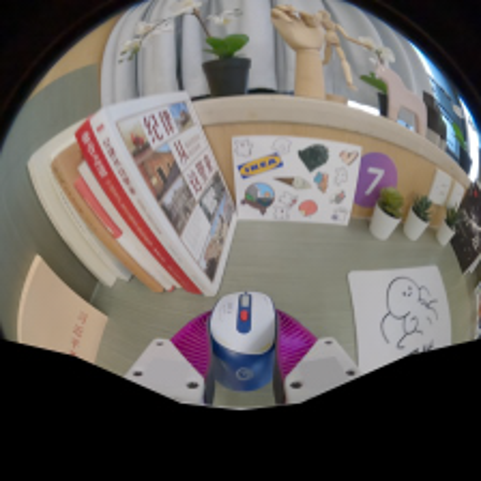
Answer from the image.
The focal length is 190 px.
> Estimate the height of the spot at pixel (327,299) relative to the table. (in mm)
0 millimetres
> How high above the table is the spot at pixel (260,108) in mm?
192 millimetres
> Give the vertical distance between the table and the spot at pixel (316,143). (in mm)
140 millimetres
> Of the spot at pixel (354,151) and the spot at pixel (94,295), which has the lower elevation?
the spot at pixel (94,295)
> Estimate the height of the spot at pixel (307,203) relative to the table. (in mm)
37 millimetres
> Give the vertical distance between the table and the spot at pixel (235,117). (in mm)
178 millimetres
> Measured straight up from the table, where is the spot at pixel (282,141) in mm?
139 millimetres
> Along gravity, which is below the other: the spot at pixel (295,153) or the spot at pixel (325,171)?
the spot at pixel (325,171)
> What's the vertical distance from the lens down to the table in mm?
224 millimetres
